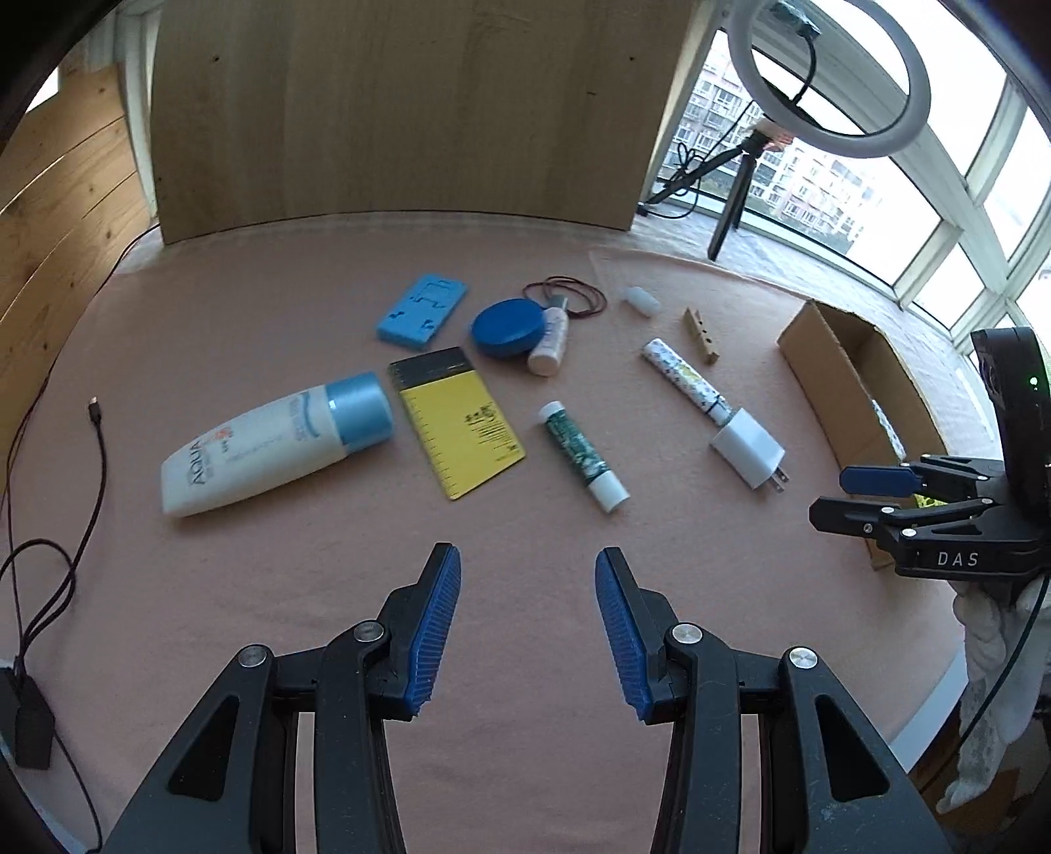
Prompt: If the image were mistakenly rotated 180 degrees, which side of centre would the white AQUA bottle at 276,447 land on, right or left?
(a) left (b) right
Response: (b) right

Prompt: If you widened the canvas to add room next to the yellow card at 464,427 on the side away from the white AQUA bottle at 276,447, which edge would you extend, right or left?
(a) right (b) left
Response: (a) right

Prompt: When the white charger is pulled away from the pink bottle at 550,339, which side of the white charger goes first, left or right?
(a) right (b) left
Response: (a) right

